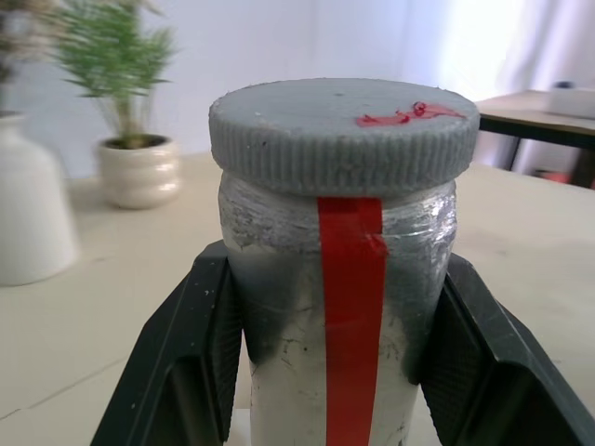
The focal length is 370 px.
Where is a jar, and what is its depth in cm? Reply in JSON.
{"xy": [330, 308], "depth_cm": 6.3}
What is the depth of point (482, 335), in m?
0.06
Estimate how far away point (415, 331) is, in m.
0.07
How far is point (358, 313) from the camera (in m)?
0.06
